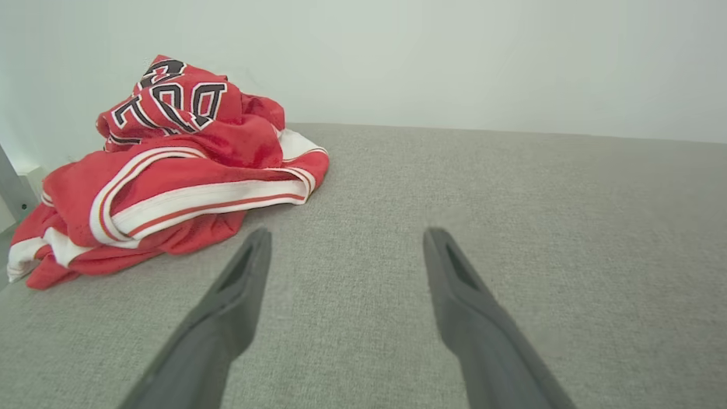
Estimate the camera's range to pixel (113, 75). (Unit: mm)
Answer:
701
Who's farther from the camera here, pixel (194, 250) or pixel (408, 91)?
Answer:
pixel (408, 91)
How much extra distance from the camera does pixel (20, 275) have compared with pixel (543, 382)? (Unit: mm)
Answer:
217
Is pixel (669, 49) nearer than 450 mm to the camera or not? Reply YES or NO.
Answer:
NO.
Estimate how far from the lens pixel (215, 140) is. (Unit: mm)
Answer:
300
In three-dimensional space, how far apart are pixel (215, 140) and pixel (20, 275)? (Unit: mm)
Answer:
196
